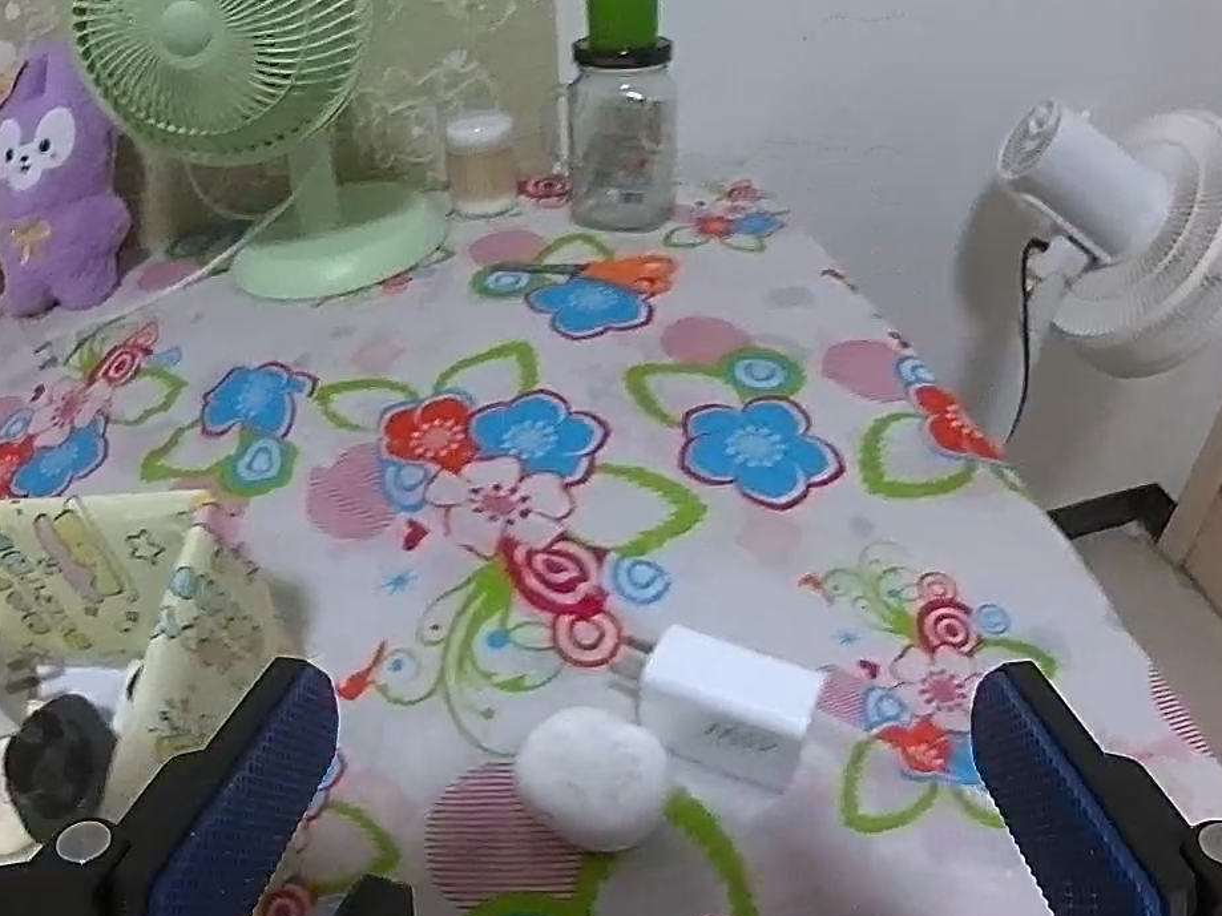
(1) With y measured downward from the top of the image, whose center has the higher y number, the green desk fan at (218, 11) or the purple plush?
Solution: the purple plush
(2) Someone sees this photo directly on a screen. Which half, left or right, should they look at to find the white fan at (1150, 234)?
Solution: right
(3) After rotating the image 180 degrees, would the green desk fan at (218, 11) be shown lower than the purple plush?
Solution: yes
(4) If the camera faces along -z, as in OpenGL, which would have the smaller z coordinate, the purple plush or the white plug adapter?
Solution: the purple plush
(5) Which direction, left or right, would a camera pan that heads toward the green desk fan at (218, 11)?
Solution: left
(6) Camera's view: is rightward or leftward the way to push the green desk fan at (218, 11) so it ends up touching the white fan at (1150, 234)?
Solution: rightward
